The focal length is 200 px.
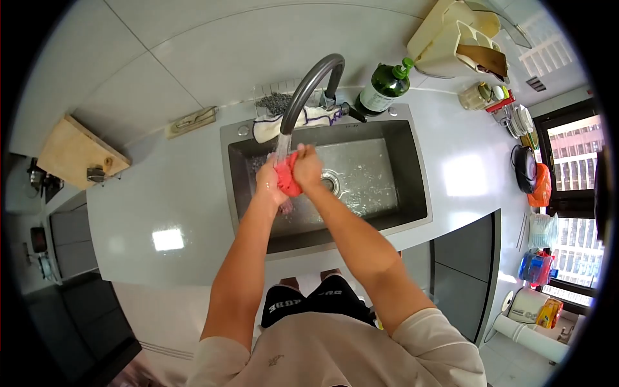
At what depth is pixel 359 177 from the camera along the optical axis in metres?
0.808

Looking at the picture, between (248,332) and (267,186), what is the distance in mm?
305

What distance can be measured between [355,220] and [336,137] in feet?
1.608

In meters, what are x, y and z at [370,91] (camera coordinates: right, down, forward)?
(0.176, -0.295, 0.489)

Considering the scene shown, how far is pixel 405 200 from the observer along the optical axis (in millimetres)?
773

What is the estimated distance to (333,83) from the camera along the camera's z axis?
395 mm

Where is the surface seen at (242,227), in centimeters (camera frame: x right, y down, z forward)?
(-13.5, 6.6, 38.6)

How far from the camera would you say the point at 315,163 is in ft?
1.571

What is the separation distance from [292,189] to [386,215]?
1.703 ft

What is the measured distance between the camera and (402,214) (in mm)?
785

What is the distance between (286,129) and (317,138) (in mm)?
486

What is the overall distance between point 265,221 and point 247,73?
1.641 ft

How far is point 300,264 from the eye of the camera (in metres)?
1.531

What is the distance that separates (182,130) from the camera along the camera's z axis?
20.97 inches

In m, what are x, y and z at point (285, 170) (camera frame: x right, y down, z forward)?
(-0.055, -0.057, 0.455)

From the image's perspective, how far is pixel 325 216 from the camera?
42.0cm

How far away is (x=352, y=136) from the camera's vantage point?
791 mm
